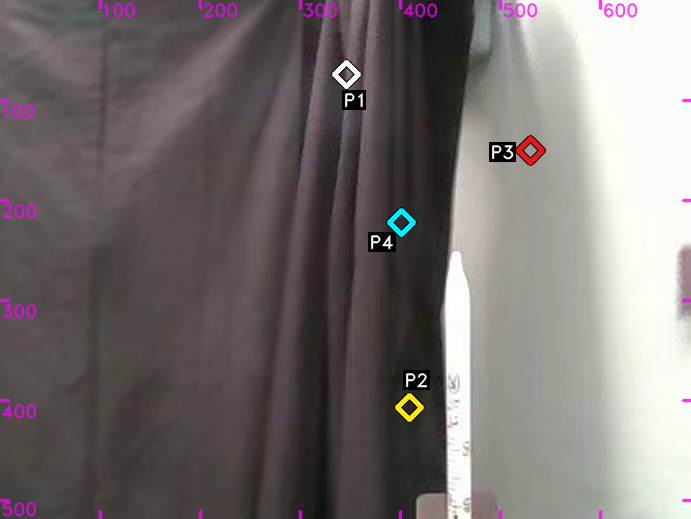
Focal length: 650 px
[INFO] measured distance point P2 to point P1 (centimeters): 58
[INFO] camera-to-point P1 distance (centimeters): 116
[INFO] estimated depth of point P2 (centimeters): 105
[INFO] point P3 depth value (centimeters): 117
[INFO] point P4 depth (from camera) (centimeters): 105
